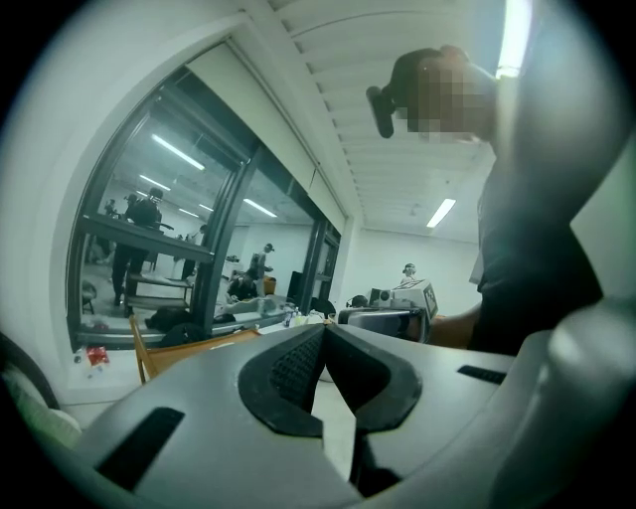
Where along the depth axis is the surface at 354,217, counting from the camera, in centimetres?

349.2 cm.

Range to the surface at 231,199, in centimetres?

Its depth is about 100.0 cm.

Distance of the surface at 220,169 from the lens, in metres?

1.034 m.

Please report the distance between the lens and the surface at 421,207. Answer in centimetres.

265.8 cm or so.

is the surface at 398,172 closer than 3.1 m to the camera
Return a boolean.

True

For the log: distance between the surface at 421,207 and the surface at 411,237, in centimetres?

The distance is about 122.8 cm.

